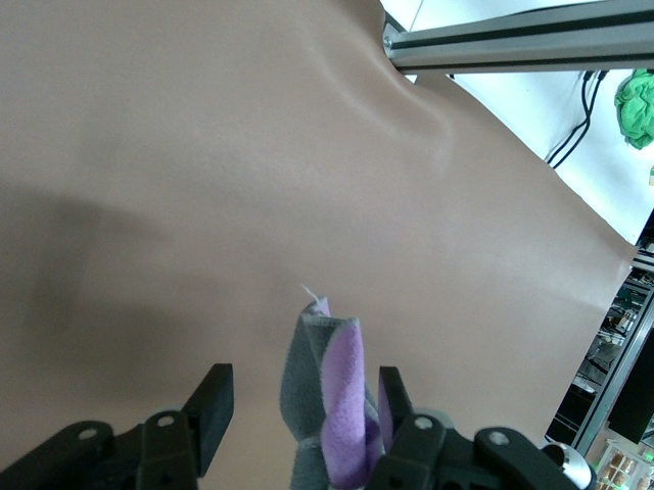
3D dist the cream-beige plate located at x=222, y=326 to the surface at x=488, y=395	No cream-beige plate visible.
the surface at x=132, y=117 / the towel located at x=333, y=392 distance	33.9 centimeters.
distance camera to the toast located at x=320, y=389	Not in this picture.
